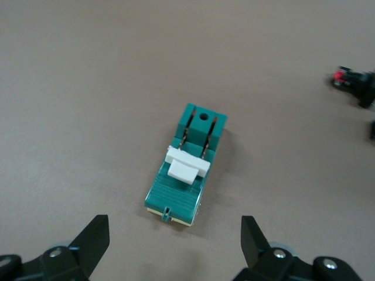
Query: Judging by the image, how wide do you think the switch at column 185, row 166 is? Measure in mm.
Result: about 39 mm
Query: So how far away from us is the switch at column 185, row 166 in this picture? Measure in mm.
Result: about 190 mm
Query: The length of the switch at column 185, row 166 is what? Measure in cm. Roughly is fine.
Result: about 11 cm
